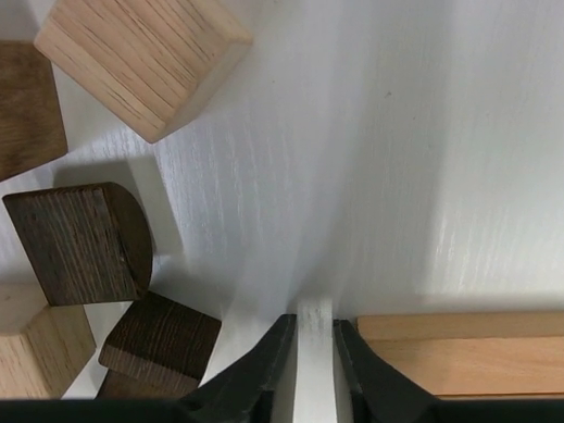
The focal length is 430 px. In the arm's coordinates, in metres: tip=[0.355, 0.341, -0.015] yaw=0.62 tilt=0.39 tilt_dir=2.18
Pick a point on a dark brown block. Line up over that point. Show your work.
Dark brown block: at (85, 236)
Going straight down, the gripper lands at: (310, 325)
Error right in the picture ≈ -0.062 m
Error up in the picture ≈ 0.041 m
Picture right, in the arm's axes = (cos(yaw), sin(yaw)) = (cos(0.62), sin(0.62)) = (0.814, 0.581)
Picture up, in the arm's axes = (-sin(yaw), cos(yaw)) = (-0.581, 0.814)
Move = error right × picture right + error up × picture up = -0.062 × (0.814, 0.581) + 0.041 × (-0.581, 0.814) = (-0.074, -0.003) m
Target = tip + move = (0.355, 0.341) + (-0.074, -0.003) = (0.281, 0.338) m
Distance to move = √((-0.074)² + (-0.003)²) = 0.074 m
Already lined up (within 0.02 m)? 0.074 ≥ 0.02, so no
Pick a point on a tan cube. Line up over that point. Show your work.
Tan cube: at (26, 348)
Going straight down, the gripper lands at: (310, 325)
Error right in the picture ≈ -0.082 m
Error up in the picture ≈ 0.011 m, after correcting for the viewing angle (in raw pixels, the point is below the landing spot)
Picture right, in the arm's axes = (cos(yaw), sin(yaw)) = (cos(0.62), sin(0.62)) = (0.814, 0.581)
Picture up, in the arm's axes = (-sin(yaw), cos(yaw)) = (-0.581, 0.814)
Move = error right × picture right + error up × picture up = -0.082 × (0.814, 0.581) + 0.011 × (-0.581, 0.814) = (-0.073, -0.039) m
Target = tip + move = (0.355, 0.341) + (-0.073, -0.039) = (0.282, 0.302) m
Distance to move = √((-0.073)² + (-0.039)²) = 0.083 m
Already lined up (within 0.02 m)? 0.083 ≥ 0.02, so no
